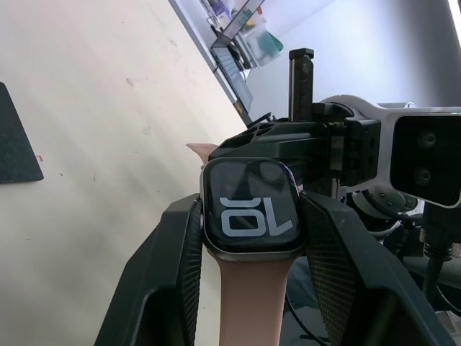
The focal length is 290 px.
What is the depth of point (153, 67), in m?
0.332
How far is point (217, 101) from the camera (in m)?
0.500
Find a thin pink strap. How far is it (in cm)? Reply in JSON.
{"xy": [253, 286], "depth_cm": 9.0}
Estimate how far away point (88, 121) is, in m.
0.203
